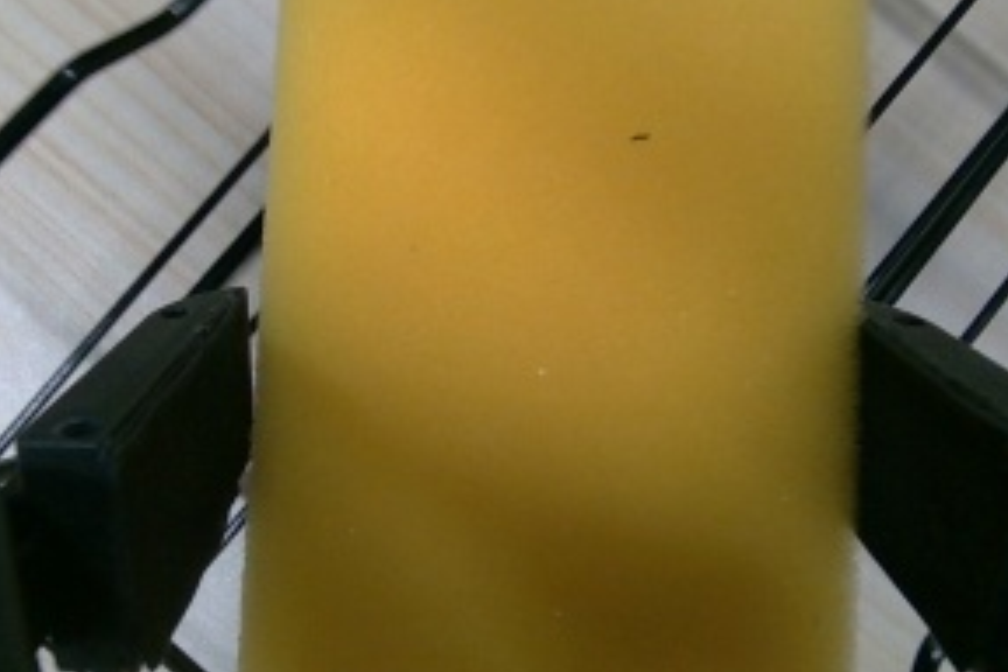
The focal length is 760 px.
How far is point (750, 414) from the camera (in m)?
0.084
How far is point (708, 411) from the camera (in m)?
0.084
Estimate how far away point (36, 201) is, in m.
0.150
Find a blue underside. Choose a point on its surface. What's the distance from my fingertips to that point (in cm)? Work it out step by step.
Where the fingertips would meet: at (509, 334), depth ≈ 11.2 cm
Blue underside: at (558, 292), depth ≈ 8.1 cm
Forward = object depth - fingertip depth = 8.1 - 11.2 = -3.1 cm
Right of the fingertips ≈ 0.3 cm
Down from the fingertips ≈ -0.7 cm
Total distance = sqrt(forward^2 + right^2 + down^2) = sqrt((-3.1)^2 + 0.3^2 + (-0.7)^2) = 3.2 cm
